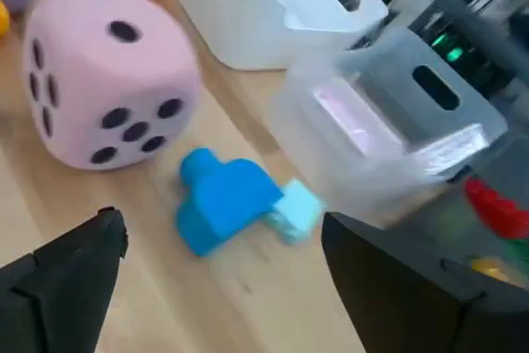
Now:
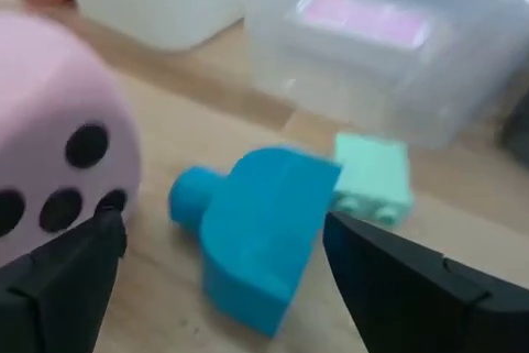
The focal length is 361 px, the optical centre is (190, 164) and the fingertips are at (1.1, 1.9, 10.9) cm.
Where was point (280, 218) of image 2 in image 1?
[237, 202]
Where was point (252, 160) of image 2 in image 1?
[241, 164]
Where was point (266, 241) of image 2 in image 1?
[225, 209]
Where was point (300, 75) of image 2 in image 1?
[294, 132]
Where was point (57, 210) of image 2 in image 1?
[134, 131]
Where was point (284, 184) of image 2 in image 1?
[249, 186]
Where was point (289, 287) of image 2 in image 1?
[227, 235]
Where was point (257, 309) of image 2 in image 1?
[202, 237]
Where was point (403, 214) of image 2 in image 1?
[301, 239]
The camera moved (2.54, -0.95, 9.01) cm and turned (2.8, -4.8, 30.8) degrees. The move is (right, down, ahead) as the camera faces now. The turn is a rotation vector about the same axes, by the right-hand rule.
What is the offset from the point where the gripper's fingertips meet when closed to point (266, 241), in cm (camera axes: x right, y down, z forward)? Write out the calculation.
Same point in image 1: (225, 209)
Lens distortion: small
Without the rotation = (225, 209) rotated by (-2.8, 4.8, -30.8) degrees = (278, 194)
Parallax in y = 194 − 241 = -47 px
Pixels from centre = 194 − 164 = 30 px
Depth = (focal length × move down − pixels from centre × move ahead) / parallax = (361 × (-0.95) − 30 × 9.01) / (-47) = (-342.95 − 270.3) / (-47) = -613.25 / (-47) = 13.0 cm
Right of the camera = (x − centre x) × depth / focal length = (266 − 190) × 13.0 / 361 = 2.7 cm
Down from the camera = (y − centre y) × depth / focal length = (241 − 164) × 13.0 / 361 = 2.8 cm
Offset = (right, down, depth) − fingertips = (2.7, 2.8, 13.0) − (1.1, 1.9, 10.9) = (1.6, 0.9, 2.1) cm
Between the fingers? no
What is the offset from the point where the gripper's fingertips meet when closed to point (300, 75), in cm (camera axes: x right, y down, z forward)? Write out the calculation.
Same point in image 1: (294, 132)
Lens distortion: small
Without the rotation = (294, 132) rotated by (-2.8, 4.8, -30.8) degrees = (298, 91)
Parallax in y = 91 − 75 = 16 px
Pixels from centre = 91 − 164 = -73 px
Depth = (focal length × move down − pixels from centre × move ahead) / parallax = (361 × (-0.95) − (-73) × 9.01) / 16 = (-342.95 − (-657.73)) / 16 = 314.78 / 16 = 19.7 cm
Right of the camera = (x − centre x) × depth / focal length = (300 − 190) × 19.7 / 361 = 6.0 cm
Down from the camera = (y − centre y) × depth / focal length = (75 − 164) × 19.7 / 361 = -4.9 cm
Offset = (right, down, depth) − fingertips = (6.0, -4.9, 19.7) − (1.1, 1.9, 10.9) = (4.9, -6.8, 8.8) cm
Between the fingers? no
